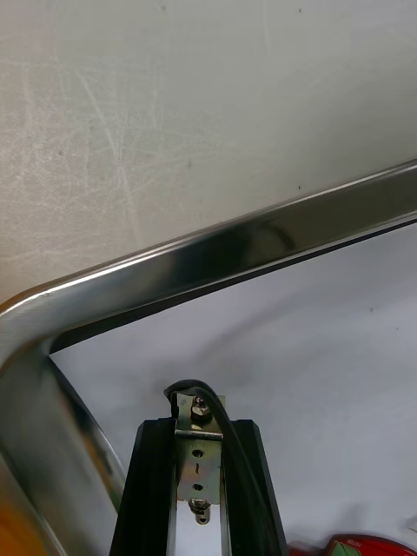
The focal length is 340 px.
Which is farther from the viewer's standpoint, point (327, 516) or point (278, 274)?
point (327, 516)

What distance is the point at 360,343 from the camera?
117mm

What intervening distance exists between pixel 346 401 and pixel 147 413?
7.2cm

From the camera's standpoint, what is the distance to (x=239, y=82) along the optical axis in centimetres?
9.8

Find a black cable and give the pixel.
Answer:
[235,453]

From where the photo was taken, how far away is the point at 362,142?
0.10 m

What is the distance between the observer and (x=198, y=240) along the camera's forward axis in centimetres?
7.8

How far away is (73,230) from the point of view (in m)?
0.11

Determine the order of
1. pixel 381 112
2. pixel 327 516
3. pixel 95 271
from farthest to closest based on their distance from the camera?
1. pixel 327 516
2. pixel 381 112
3. pixel 95 271

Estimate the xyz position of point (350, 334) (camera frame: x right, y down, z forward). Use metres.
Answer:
(0.051, 0.022, 0.116)

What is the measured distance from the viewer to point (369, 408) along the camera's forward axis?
0.12 metres

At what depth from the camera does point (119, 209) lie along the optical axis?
0.11 meters

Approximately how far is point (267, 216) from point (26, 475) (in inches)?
3.84

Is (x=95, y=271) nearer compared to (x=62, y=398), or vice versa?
(x=95, y=271)

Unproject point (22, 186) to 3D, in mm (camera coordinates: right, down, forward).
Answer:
(-55, -26, 105)

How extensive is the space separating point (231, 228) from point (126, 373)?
0.228 feet

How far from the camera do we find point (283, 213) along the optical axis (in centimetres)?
7.6
